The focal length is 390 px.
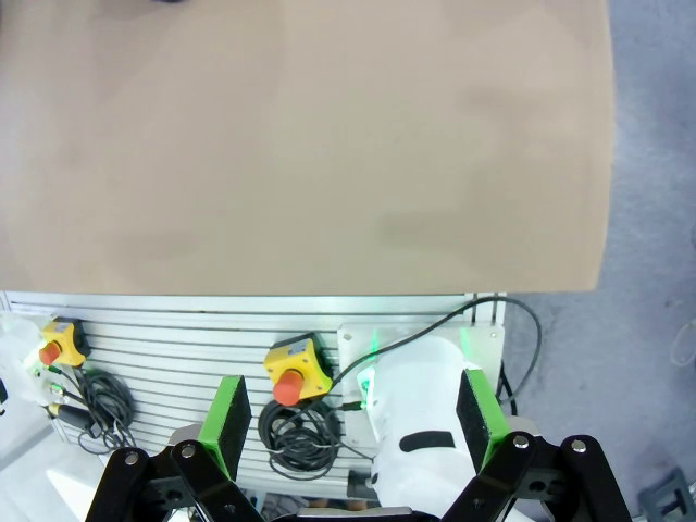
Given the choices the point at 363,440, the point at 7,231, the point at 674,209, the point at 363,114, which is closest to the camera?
the point at 363,114

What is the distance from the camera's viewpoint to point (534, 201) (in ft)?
1.128

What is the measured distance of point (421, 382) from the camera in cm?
47.6

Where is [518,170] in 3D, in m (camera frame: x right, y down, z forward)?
(0.158, -0.091, 0.335)

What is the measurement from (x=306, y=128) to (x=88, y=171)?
0.869 feet

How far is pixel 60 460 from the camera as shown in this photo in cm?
78.1

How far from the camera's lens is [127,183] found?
15.03 inches

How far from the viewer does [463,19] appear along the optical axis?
29.0cm

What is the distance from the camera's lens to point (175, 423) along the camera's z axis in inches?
27.68

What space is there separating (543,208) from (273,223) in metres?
0.263

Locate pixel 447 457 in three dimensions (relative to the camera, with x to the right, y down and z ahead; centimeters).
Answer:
(9.7, 18.3, 34.6)

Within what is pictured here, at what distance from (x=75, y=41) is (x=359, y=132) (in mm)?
352

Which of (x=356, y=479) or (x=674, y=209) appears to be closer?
(x=356, y=479)

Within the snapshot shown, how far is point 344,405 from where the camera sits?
55.8cm

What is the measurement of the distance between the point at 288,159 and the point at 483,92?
188 millimetres

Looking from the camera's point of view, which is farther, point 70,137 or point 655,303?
point 655,303

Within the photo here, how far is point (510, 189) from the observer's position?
1.124 feet

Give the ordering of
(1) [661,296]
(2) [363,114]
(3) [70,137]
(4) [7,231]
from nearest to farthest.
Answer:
(2) [363,114] → (3) [70,137] → (4) [7,231] → (1) [661,296]

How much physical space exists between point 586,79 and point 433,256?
0.761ft

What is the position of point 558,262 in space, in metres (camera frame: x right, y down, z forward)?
(0.215, -0.006, 0.363)

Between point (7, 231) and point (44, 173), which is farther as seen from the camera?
point (7, 231)

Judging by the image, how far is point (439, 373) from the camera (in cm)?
49.0

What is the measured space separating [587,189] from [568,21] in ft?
0.543
